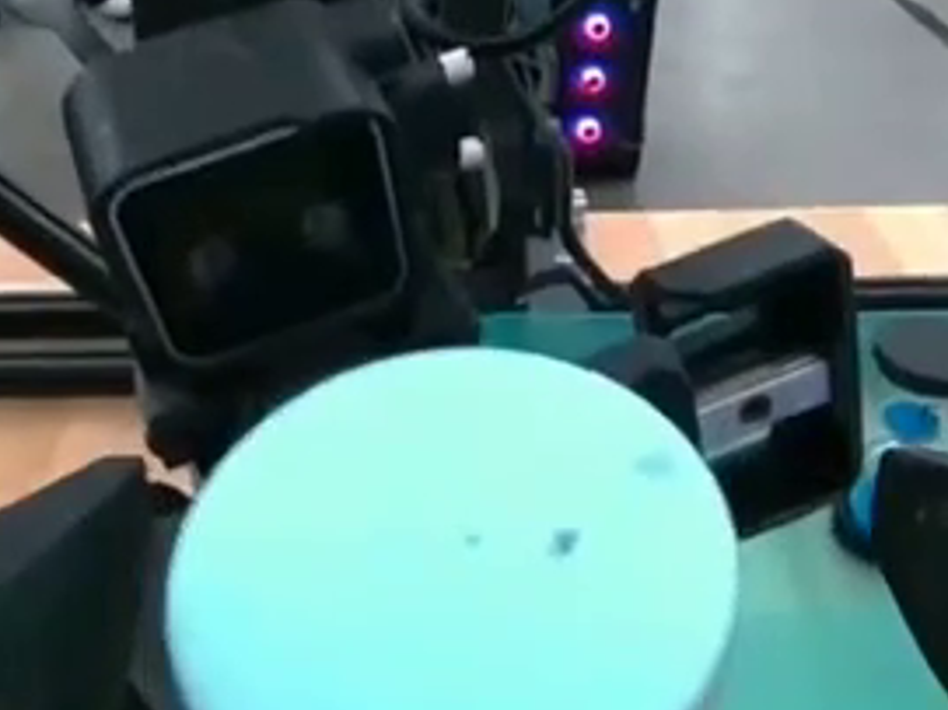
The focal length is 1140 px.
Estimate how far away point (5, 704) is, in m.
0.08
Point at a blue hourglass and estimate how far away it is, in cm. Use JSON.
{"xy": [449, 582], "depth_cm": 8.5}
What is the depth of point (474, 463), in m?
0.09
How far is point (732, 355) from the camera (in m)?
0.21
